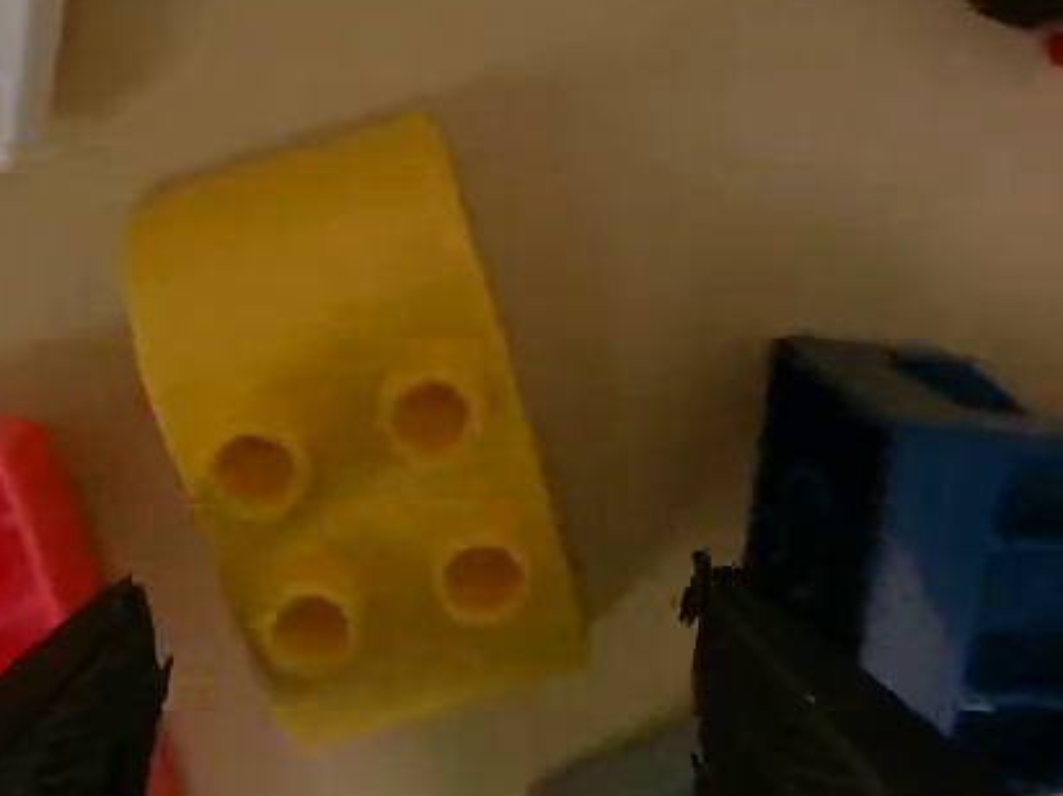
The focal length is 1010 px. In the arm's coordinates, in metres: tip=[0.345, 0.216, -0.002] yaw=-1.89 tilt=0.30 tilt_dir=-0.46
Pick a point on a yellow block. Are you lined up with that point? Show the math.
Yellow block: pixel (353, 414)
Spot straight below the gripper: (426, 614)
Gap right in the picture: about -0.007 m
Gap up in the picture: about 0.020 m
Picture right, in the arm's axes = (cos(yaw), sin(yaw)) = (cos(-1.89), sin(-1.89)) = (-0.314, -0.949)
Picture up, in the arm's axes = (-sin(yaw), cos(yaw)) = (0.949, -0.314)
Move = gap right * picture right + gap up * picture up = -0.007 * (-0.314, -0.949) + 0.020 * (0.949, -0.314) = (0.021, 0.000) m
Target = tip + move = (0.345, 0.216) + (0.021, 0.000) = (0.366, 0.216) m
Distance to move = sqrt(0.021^2 + 0.000^2) = 0.021 m
Lined up (within 0.02 m)? 0.021 >= 0.02, so no
